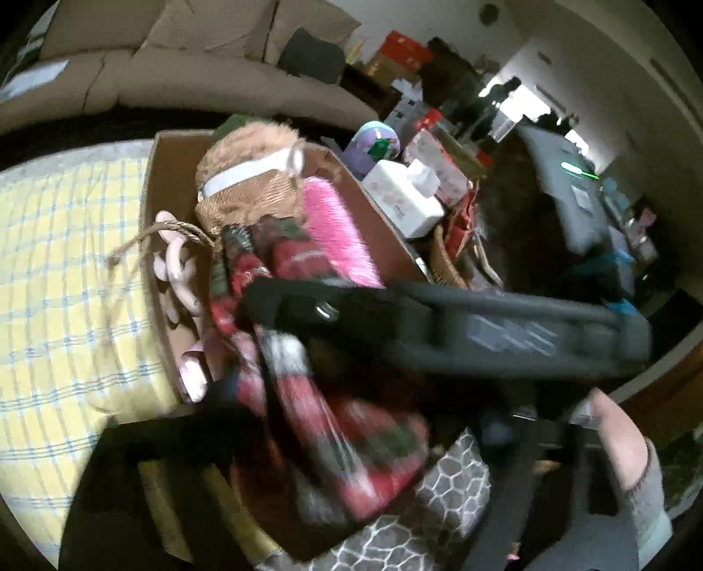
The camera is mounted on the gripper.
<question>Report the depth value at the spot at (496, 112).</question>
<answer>236.5 cm</answer>
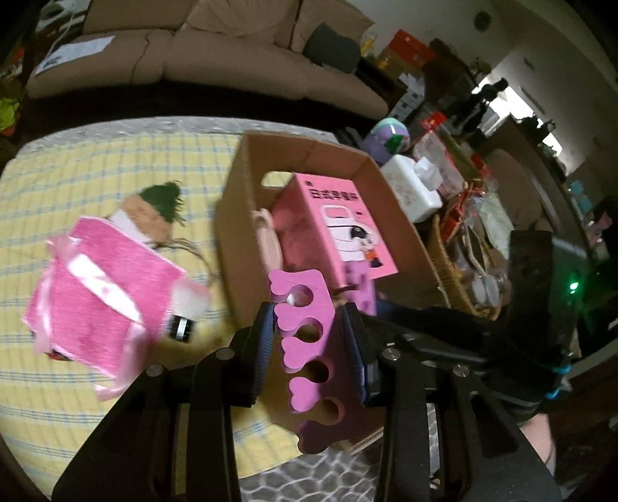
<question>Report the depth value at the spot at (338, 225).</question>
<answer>27.2 cm</answer>
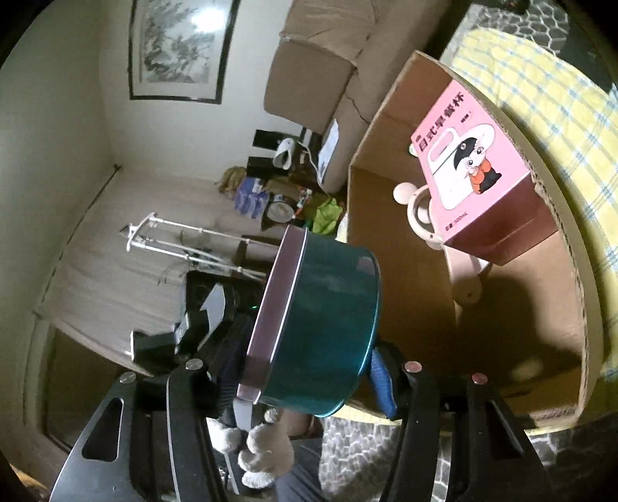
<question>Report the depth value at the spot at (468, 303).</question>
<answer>19.5 cm</answer>
